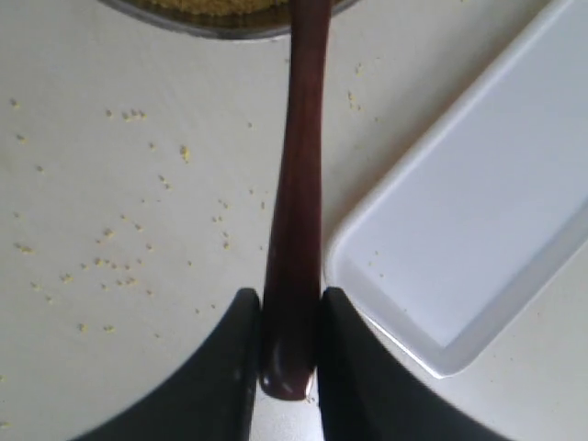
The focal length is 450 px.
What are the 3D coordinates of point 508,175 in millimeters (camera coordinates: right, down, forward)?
(140, -16, 294)

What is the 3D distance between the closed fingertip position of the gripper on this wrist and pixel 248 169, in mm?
105

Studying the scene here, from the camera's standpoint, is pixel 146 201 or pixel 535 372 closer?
pixel 146 201

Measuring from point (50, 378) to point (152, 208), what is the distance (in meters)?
0.095

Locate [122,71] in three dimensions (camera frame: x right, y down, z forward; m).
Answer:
(-0.064, -0.049, 0.172)

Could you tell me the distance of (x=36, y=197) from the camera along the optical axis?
17.7cm

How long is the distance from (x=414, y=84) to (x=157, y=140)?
132 millimetres

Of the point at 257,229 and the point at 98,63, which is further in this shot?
the point at 257,229

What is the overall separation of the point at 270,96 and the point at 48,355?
0.505ft

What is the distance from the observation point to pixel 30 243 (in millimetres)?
183

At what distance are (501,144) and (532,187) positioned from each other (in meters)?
0.054

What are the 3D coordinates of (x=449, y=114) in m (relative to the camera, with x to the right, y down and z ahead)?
(0.084, -0.046, 0.243)

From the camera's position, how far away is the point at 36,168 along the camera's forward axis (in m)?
0.173

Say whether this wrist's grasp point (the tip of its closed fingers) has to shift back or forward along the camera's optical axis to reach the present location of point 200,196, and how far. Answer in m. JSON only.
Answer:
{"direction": "forward", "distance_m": 0.087}

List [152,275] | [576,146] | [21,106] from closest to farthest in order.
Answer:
[21,106] → [152,275] → [576,146]

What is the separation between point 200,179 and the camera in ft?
0.668

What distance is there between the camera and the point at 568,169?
31.9 cm

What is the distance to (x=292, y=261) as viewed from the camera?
10.6cm

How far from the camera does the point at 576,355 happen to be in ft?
1.484

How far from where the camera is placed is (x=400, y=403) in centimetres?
6.9

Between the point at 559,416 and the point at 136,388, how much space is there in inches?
18.81

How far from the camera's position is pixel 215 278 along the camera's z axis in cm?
22.9

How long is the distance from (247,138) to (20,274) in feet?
0.359

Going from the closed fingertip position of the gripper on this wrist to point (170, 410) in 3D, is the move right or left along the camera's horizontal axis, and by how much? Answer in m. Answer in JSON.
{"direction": "left", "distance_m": 0.017}

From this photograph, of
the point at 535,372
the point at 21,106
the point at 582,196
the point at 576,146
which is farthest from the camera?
the point at 535,372

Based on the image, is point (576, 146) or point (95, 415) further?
point (576, 146)

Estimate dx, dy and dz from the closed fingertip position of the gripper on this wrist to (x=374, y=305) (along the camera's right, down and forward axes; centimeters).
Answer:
(5.2, 3.3, 16.2)
